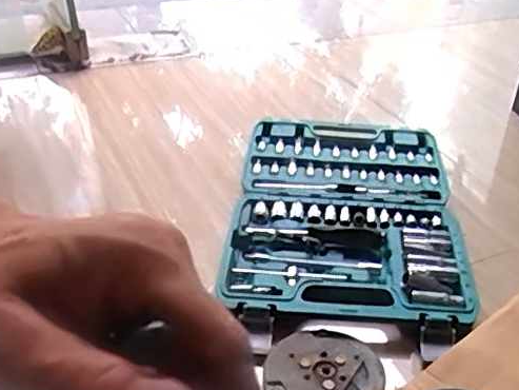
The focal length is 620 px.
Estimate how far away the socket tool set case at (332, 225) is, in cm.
70.3
